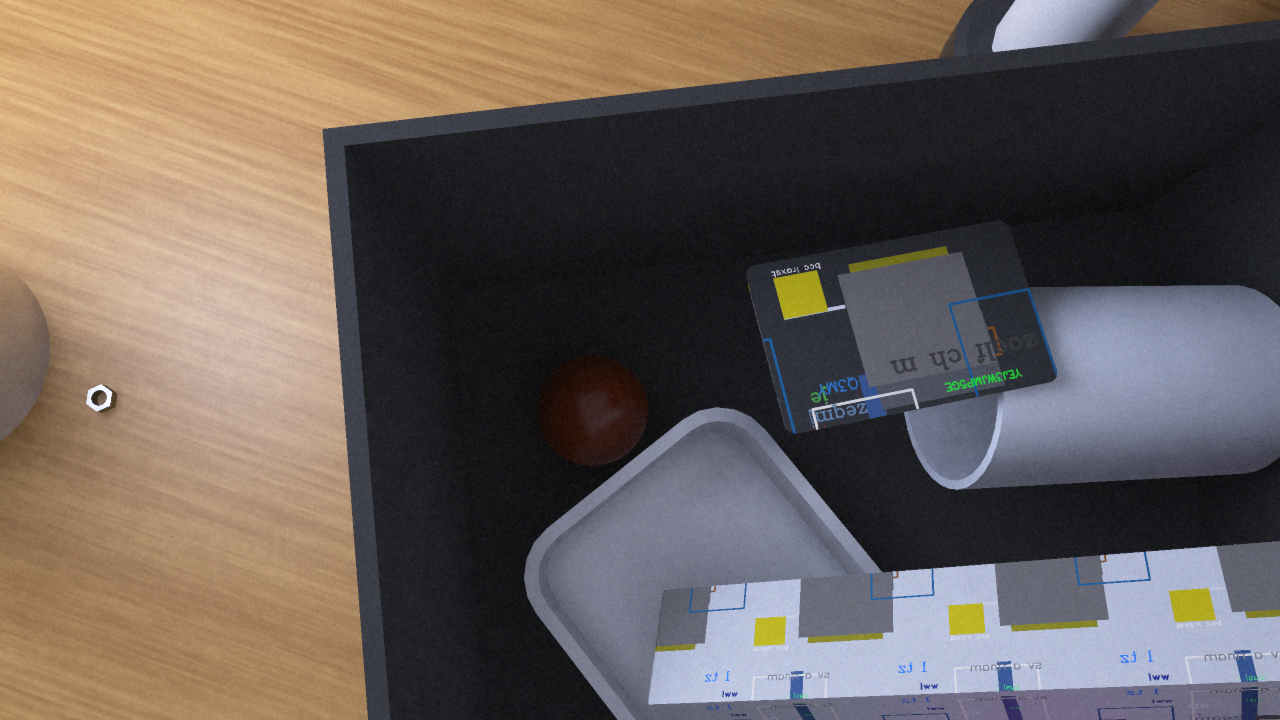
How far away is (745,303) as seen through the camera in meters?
0.449

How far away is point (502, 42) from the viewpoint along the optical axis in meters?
0.471

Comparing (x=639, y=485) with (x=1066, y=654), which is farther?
(x=639, y=485)

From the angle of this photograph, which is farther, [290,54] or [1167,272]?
[290,54]

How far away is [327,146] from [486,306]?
16.8cm

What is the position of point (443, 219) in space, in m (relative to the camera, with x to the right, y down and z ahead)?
(-0.064, -0.046, 0.355)

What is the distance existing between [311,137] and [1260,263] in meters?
0.370

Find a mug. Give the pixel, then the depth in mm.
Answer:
(1123, 393), 339 mm

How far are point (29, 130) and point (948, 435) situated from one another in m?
0.398

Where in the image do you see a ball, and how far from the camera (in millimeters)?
(592, 410), 399 millimeters

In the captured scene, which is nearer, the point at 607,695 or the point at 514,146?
the point at 514,146

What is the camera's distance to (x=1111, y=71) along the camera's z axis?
0.299m

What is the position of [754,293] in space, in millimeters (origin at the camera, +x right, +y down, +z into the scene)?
(35, -20, 332)

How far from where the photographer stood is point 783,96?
288mm

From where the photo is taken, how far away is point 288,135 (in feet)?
1.521

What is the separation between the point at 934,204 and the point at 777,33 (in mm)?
116

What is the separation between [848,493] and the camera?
17.16 inches

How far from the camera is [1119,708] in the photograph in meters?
0.271

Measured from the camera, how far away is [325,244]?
17.94 inches
